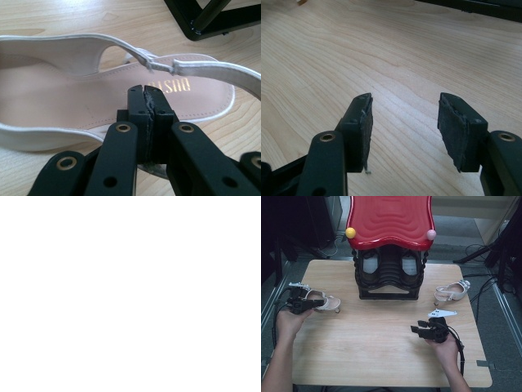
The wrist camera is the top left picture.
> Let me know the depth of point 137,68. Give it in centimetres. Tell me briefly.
Looking through the camera, point 137,68 is about 17.0 cm away.
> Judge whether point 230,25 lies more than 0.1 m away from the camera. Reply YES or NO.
YES
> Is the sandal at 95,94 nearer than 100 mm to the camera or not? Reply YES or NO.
NO
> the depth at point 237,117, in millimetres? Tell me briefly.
Point 237,117 is at a depth of 207 mm.
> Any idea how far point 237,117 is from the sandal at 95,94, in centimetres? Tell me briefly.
From point 237,117 to the sandal at 95,94 it is 16.3 cm.
